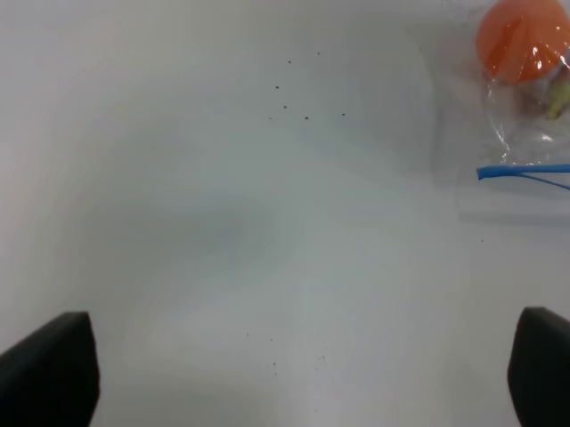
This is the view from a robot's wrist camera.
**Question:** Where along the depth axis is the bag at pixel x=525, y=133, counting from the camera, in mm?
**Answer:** 475 mm

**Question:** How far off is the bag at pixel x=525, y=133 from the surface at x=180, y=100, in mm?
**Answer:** 311 mm

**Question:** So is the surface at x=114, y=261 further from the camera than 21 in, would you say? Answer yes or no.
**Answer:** no

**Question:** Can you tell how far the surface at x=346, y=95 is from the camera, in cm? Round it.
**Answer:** 51 cm

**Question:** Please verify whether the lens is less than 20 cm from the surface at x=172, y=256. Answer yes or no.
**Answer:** no

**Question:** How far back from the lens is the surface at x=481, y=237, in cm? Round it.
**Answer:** 41 cm

